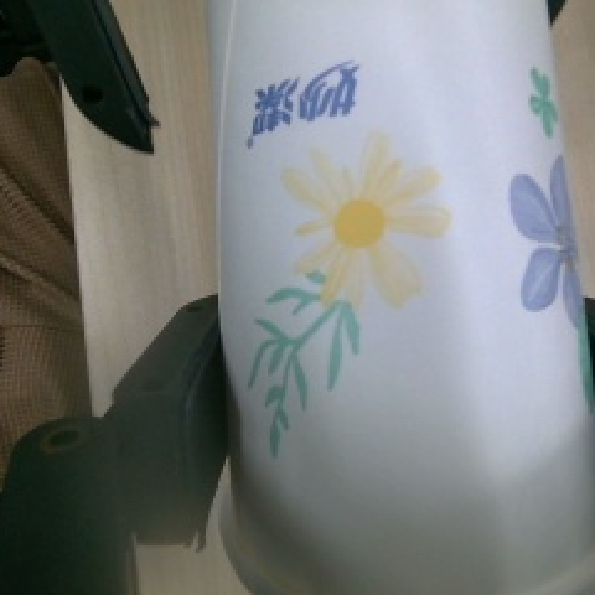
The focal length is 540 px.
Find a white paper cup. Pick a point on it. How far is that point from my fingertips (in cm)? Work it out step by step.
Where the fingertips would meet: at (391, 328), depth ≈ 11.2 cm
White paper cup: at (407, 249), depth ≈ 5.4 cm
Forward = object depth - fingertip depth = 5.4 - 11.2 = -5.8 cm
Right of the fingertips ≈ -0.3 cm
Down from the fingertips ≈ -1.1 cm
Distance = √(forward² + right² + down²) = √((-5.8)² + (-0.3)² + (-1.1)²) = 5.9 cm
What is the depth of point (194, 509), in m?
0.063
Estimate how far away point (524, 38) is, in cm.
6.1
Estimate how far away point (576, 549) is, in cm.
6.3
